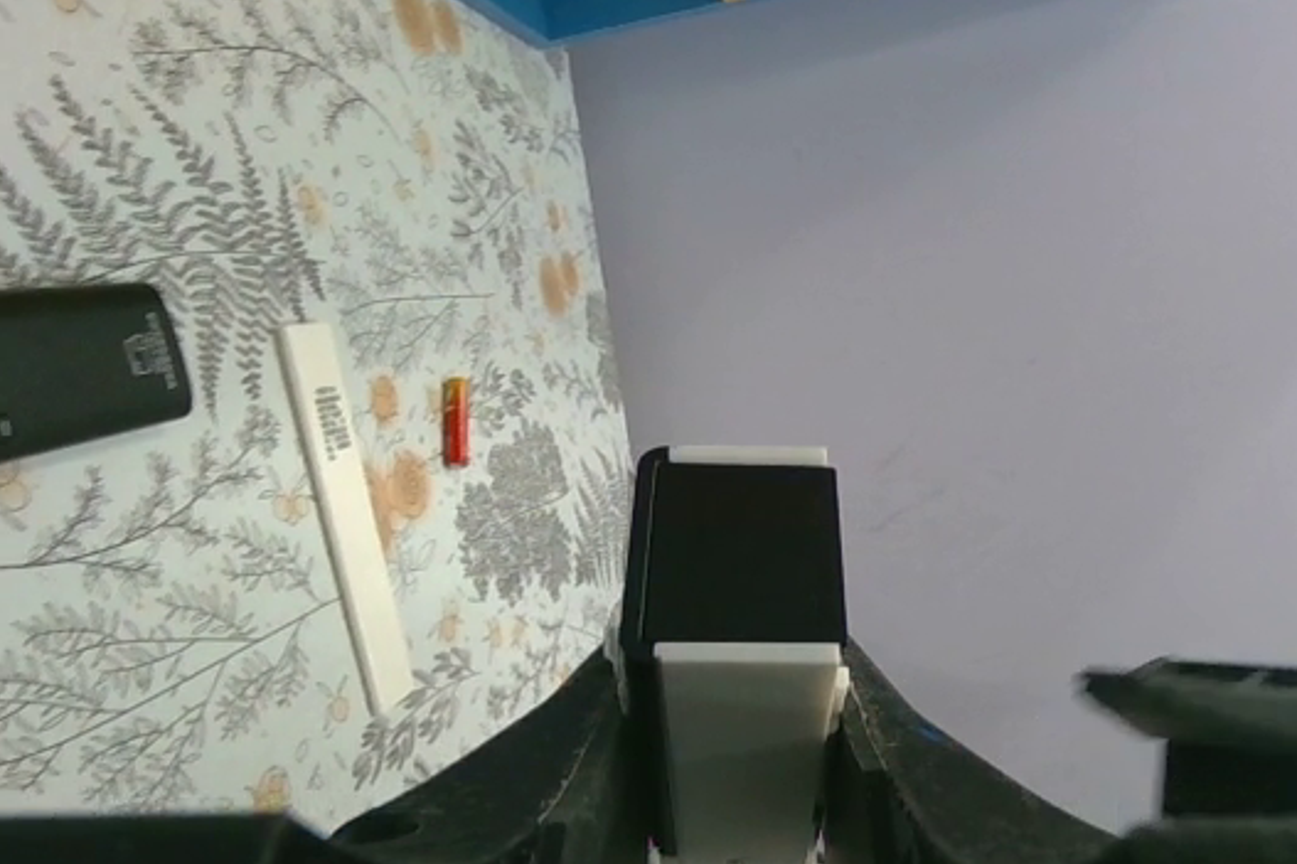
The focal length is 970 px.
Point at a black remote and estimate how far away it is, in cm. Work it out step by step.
Position in the image: (79, 363)
Edge pixels: (52, 288), (87, 439)
Apparent size = sqrt((87 - 52)^2 + (439 - 288)^2) = 155 px
Physical size: about 3.8 cm
Distance = focal length * physical size / apparent size = 970 * 3.8 / 155 = 23.8 cm
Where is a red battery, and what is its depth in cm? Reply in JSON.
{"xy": [456, 390], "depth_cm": 46.2}
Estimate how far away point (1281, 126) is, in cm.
66.8
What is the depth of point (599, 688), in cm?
11.5
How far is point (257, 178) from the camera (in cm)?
34.1
